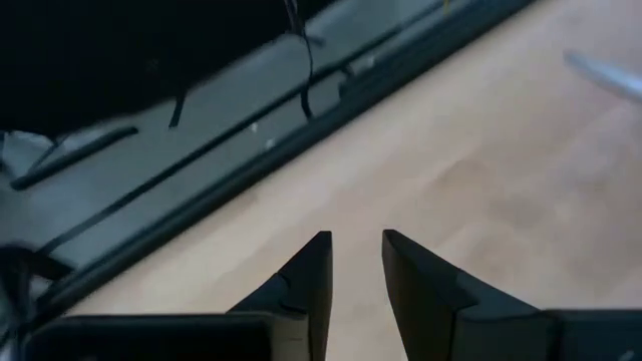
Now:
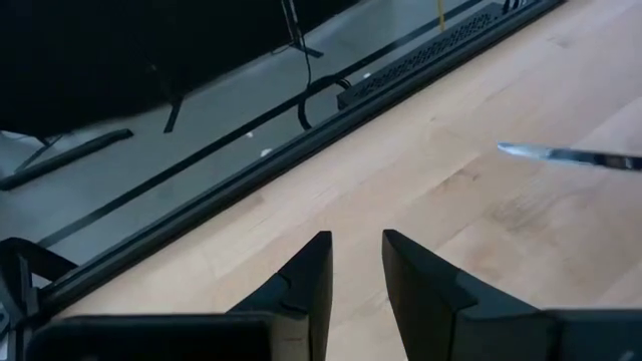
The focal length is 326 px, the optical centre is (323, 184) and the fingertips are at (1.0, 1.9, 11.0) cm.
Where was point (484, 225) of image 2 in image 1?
[486, 220]
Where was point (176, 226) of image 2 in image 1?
[178, 222]
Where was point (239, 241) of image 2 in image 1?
[238, 237]
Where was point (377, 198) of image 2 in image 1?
[376, 192]
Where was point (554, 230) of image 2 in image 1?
[557, 225]
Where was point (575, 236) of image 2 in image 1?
[579, 231]
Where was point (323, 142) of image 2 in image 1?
[325, 131]
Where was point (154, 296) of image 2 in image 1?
[155, 296]
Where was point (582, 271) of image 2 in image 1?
[586, 267]
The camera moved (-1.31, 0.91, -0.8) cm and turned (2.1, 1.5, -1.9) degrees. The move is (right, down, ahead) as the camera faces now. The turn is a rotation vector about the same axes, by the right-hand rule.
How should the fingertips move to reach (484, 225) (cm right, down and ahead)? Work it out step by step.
Match in image 1: (486, 220)
Lens distortion: small
With the camera's turn undone = (486, 220) rotated by (-2.1, -1.5, 1.9) degrees = (475, 237)
Shift in y = 237 - 225 = 12 px
Pixels from centre = 237 - 184 = 53 px
Depth = (focal length * move down - pixels from centre * move ahead) / shift = (326 * 0.91 - 53 * (-0.8)) / 12 = (296.66 - (-42.4)) / 12 = 339.06 / 12 = 28.3 cm
Right of the camera = (x - centre x) * depth / focal length = (484 - 323) * 28.3 / 326 = 14.0 cm
Down from the camera = (y - centre y) * depth / focal length = (225 - 184) * 28.3 / 326 = 3.6 cm
Offset = (right, down, depth) - fingertips = (14.0, 3.6, 28.3) - (1.0, 1.9, 11.0) = (13.0, 1.7, 17.3) cm
Between the fingers? no
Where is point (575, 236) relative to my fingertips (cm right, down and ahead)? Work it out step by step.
Match in image 1: (579, 231)
Lens distortion: small, but the parallax is too slight for a reliable depth
Depth ~ 26.6 cm
Right of the camera ~ 20.8 cm
Down from the camera ~ 4.3 cm
Offset = (right, down, depth) - fingertips = (20.8, 4.3, 26.6) - (1.0, 1.9, 11.0) = (19.8, 2.4, 15.6) cm
Between the fingers? no
